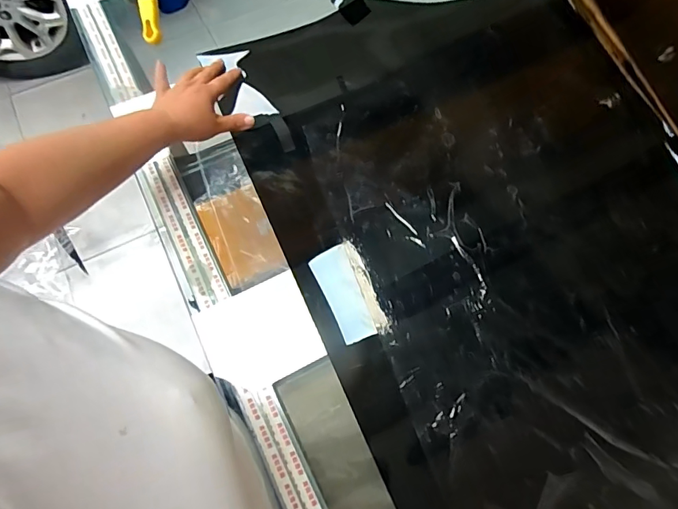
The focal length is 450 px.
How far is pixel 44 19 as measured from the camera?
1538mm

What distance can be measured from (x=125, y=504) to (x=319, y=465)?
534 millimetres

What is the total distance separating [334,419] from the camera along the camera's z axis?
0.75 metres

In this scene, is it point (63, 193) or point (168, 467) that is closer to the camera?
point (168, 467)

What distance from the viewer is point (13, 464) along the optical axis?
196mm

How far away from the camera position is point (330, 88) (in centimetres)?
103.8

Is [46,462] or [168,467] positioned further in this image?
[168,467]

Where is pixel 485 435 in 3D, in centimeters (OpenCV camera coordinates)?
(14.8, 18.2, 45.3)

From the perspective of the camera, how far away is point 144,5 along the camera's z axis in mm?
610

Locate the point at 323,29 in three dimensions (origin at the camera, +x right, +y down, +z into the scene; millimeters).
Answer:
(-21, -308, 609)

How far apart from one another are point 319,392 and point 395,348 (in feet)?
1.09

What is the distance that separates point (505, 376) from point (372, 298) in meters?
0.16

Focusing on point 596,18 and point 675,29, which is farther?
point 675,29

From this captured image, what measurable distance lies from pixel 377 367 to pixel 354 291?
0.09 meters

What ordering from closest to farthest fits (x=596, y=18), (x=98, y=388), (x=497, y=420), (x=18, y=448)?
(x=18, y=448)
(x=98, y=388)
(x=497, y=420)
(x=596, y=18)

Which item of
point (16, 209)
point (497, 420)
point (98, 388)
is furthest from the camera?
point (497, 420)

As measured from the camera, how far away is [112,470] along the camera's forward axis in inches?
9.04

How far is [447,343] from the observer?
0.49 meters

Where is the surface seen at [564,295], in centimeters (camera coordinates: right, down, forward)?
(25.7, 4.7, 50.7)

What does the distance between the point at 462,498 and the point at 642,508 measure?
17.5 cm

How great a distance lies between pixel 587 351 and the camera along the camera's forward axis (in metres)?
0.48

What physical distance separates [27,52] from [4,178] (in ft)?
5.40

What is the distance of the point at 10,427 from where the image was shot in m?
0.20
